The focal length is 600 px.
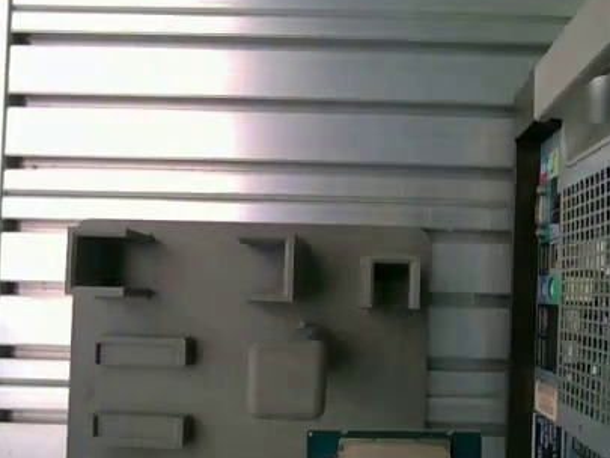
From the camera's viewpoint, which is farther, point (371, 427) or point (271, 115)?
point (271, 115)

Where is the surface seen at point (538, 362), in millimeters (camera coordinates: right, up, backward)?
(135, -77, -331)

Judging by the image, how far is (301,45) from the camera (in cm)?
39.0

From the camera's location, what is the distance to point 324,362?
225mm

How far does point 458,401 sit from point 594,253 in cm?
14.1

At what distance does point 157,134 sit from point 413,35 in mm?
174

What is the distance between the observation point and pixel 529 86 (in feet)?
1.08

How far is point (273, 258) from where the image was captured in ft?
1.21

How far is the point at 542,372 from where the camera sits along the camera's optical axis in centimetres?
32.1

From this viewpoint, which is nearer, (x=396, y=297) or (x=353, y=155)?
(x=396, y=297)

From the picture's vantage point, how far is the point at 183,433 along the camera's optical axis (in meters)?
0.35

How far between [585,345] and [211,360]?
0.21m

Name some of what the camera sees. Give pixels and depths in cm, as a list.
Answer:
- grey fixture plate [196, 406]: 36.3 cm
- slatted bench [256, 88]: 38.9 cm

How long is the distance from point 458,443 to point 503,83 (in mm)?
278

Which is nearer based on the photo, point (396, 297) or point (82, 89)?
point (396, 297)

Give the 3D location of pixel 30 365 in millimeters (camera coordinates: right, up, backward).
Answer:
(-171, -86, -384)

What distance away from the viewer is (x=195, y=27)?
0.40 m

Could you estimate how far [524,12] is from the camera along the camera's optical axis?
1.241 ft
